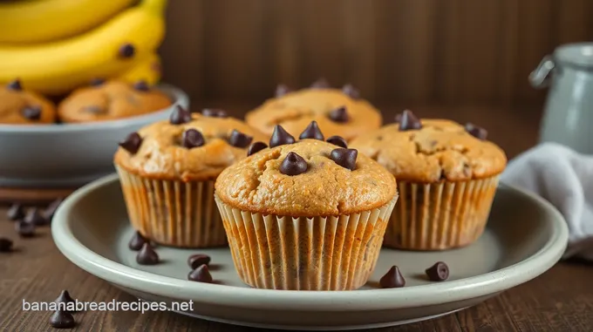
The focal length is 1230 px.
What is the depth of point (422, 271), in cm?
56.5
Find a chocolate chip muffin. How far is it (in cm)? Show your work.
Location: (304, 213)
Edges: (217, 204), (388, 218)
Size in the image = √((388 − 217)² + (218 − 204)²) = 172 px
Physical size ≈ 7.2 cm
Distance = focal length × physical size / size in the image = 1230 × 7.2 / 172 = 51.5 cm
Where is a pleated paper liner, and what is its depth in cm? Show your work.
Location: (304, 248)
Edges: (231, 248), (379, 248)
Size in the image = 379 − 231 = 148 px
Physical size ≈ 6.3 cm
Distance = focal length × physical size / size in the image = 1230 × 6.3 / 148 = 52.4 cm
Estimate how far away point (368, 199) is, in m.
0.511
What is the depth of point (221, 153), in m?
0.579
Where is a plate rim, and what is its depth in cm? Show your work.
Location: (303, 295)
Edges: (58, 247), (554, 264)
Size in the image = √((554 − 58)² + (264 − 247)²) = 496 px
Physical size ≈ 19.6 cm
Distance = focal length × physical size / size in the image = 1230 × 19.6 / 496 = 48.6 cm
